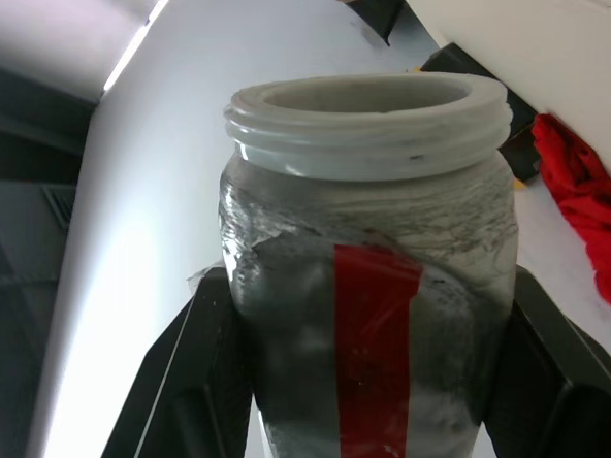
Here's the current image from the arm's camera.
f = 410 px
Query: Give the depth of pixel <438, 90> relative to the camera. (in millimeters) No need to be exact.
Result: 74mm
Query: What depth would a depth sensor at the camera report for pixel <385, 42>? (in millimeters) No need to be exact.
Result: 889mm
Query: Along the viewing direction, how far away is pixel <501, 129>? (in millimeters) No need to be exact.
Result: 62mm
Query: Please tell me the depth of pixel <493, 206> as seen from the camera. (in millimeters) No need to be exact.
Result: 60mm
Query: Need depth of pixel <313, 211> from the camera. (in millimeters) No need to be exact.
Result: 58mm
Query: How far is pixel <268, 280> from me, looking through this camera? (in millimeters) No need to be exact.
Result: 63mm
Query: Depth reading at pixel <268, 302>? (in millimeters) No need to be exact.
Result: 65mm
